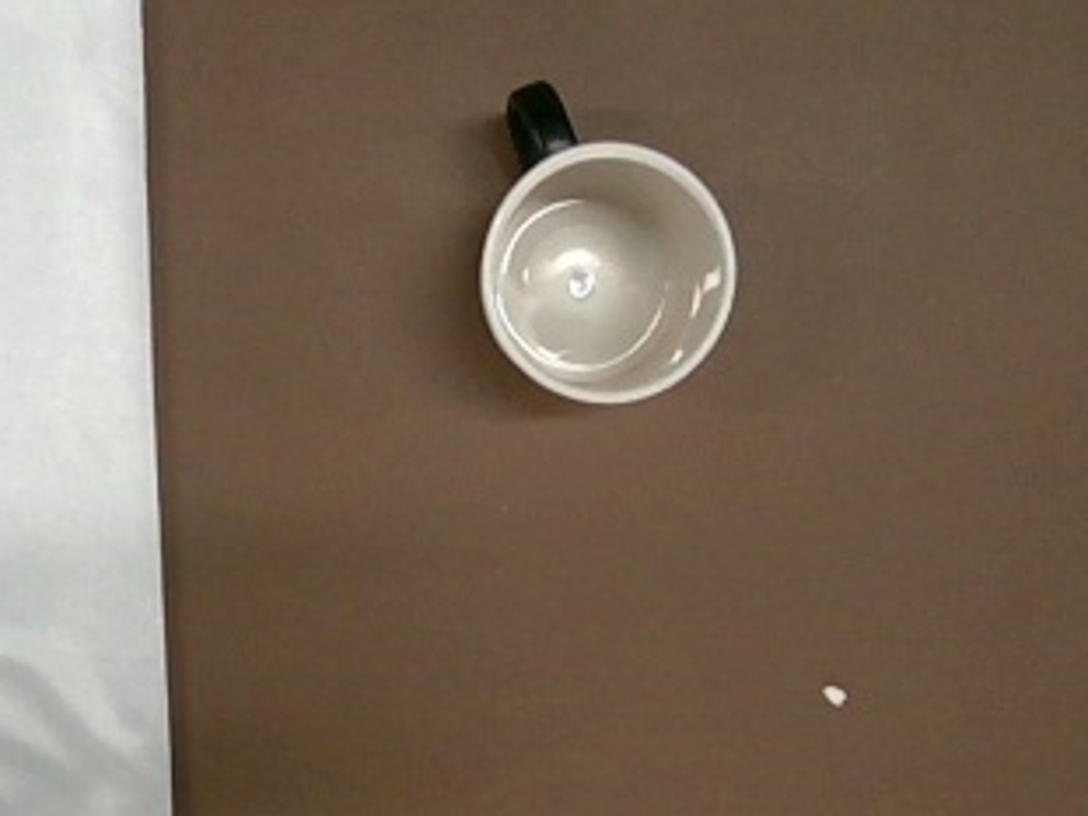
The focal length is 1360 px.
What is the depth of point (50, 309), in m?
0.585
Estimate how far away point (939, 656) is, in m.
0.609
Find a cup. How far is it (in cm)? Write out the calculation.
Location: (606, 274)
Edge pixels: (587, 401), (629, 146)
Apparent size = sqrt((629 - 587)^2 + (401 - 146)^2) = 258 px
Real size: about 10.3 cm
Depth = focal length * real size / apparent size = 1360 * 10.3 / 258 = 54.3 cm
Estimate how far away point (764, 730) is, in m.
0.614
